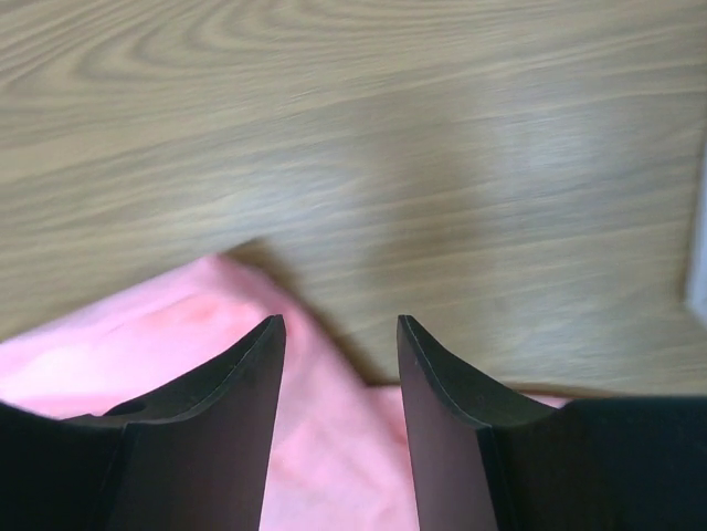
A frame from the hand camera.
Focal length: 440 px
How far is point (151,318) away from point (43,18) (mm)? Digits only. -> 162
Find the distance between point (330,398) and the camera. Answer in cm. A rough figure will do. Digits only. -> 23
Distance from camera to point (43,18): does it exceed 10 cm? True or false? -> true
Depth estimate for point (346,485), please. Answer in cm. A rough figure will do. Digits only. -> 23
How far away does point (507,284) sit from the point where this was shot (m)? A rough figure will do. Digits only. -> 0.20
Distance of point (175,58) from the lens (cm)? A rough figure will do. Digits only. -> 21
